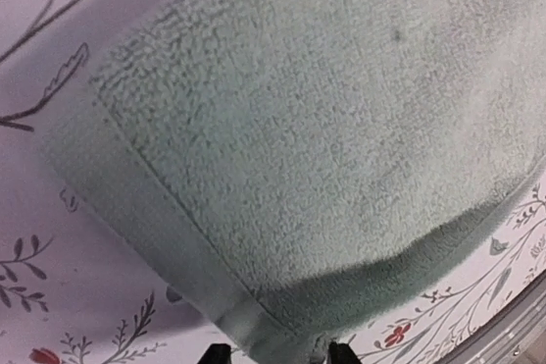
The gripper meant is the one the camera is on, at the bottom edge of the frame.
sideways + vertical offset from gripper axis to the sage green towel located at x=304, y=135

0.7cm right and 6.1cm up

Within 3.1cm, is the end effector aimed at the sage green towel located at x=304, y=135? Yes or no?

no

